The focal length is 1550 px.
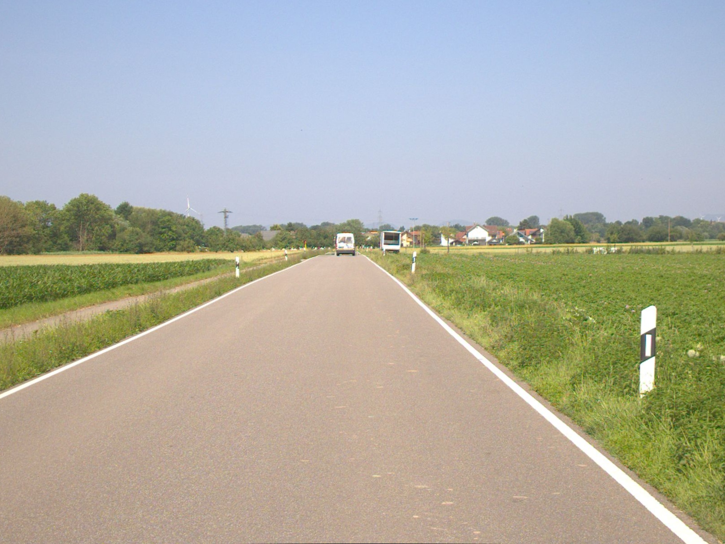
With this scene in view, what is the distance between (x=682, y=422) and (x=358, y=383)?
608 cm

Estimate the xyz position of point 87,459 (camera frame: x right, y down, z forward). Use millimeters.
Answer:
(-1992, 1351, 11251)

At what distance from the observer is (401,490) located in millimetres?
9592

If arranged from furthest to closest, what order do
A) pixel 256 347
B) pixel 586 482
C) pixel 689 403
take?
pixel 256 347, pixel 689 403, pixel 586 482

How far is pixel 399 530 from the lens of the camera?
8.29 metres

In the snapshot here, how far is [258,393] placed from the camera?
15.8 meters

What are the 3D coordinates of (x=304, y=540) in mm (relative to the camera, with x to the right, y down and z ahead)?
(-298, 1360, 7930)

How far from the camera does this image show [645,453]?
11072 mm

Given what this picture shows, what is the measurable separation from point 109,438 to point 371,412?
2567 millimetres

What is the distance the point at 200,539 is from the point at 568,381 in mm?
8435

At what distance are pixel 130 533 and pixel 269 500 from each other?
45.1 inches

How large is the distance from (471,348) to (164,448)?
37.4 feet

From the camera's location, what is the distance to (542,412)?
14.2 metres

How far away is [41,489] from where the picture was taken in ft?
33.0

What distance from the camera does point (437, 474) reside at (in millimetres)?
10223

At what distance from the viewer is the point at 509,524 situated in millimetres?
8484

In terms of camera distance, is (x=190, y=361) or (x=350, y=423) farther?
(x=190, y=361)

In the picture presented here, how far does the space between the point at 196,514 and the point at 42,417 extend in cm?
609

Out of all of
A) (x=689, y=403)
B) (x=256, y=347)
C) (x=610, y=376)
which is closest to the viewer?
(x=689, y=403)

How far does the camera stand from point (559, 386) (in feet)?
52.6

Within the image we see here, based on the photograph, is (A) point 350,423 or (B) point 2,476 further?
(A) point 350,423

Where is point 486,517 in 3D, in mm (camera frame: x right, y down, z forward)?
(697, 1363, 8691)

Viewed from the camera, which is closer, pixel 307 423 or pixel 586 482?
pixel 586 482
